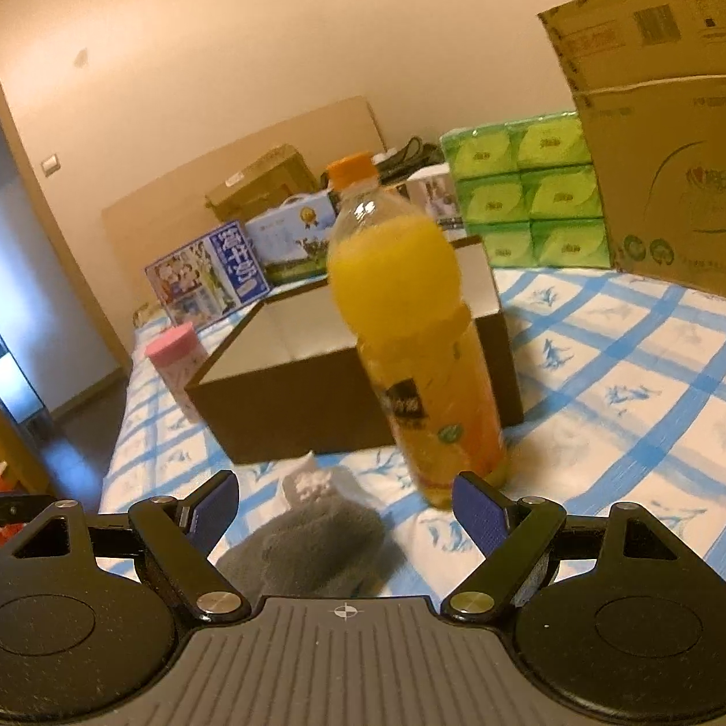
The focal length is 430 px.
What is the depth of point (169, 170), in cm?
162.2
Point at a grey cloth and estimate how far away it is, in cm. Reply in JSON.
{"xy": [321, 547], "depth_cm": 26.9}
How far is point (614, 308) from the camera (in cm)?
46.8
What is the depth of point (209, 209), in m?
1.68
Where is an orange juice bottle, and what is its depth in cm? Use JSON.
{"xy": [392, 265], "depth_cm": 25.0}
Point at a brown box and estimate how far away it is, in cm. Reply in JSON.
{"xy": [286, 388], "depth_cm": 41.5}
